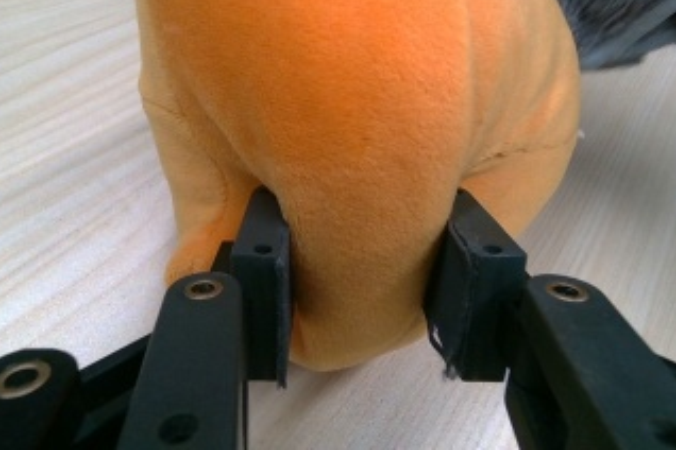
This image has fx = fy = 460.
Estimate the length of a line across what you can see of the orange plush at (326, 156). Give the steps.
Physical span ≈ 10.5 cm
Endpoints: (160, 156), (570, 156)
Span in pixels = 570 − 160 = 410 px
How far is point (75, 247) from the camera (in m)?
0.147
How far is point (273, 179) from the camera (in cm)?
8.3
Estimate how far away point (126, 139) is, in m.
0.181
